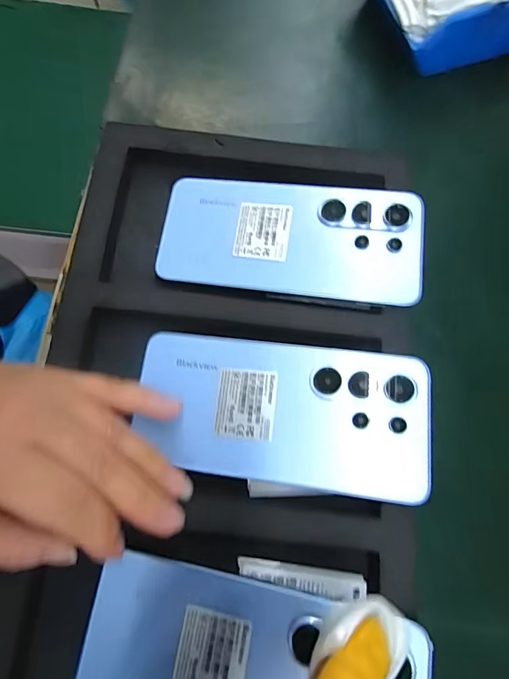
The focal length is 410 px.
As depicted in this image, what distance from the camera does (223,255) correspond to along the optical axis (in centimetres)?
26.8

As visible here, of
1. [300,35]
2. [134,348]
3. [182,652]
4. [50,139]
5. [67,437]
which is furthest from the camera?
[50,139]

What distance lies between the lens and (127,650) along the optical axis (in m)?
0.231

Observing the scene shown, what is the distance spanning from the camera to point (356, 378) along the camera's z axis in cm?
24.1

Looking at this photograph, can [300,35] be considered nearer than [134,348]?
No

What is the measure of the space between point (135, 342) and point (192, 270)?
5.9 centimetres

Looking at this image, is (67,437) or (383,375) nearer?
(67,437)

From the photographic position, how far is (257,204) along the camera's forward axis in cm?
27.1

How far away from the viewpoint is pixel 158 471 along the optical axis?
0.209m

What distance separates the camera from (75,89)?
0.503 metres

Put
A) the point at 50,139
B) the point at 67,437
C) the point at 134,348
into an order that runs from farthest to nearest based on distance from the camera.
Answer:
the point at 50,139 → the point at 134,348 → the point at 67,437

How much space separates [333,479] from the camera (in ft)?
0.768

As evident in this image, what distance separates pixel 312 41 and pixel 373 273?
238 millimetres

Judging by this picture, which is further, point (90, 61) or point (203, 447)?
point (90, 61)

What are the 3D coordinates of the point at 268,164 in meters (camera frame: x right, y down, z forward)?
(0.010, -0.124, 0.275)

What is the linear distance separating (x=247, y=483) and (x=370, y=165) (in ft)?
0.737

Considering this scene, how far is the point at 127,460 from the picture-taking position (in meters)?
0.198

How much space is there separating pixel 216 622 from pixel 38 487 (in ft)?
0.402

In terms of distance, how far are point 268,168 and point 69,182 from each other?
0.400 m

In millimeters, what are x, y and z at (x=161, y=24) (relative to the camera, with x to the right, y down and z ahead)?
(-82, -277, 330)

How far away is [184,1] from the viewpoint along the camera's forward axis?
332 millimetres

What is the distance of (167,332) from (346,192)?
150mm

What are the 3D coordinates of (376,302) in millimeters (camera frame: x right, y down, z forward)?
(75, -24, 252)
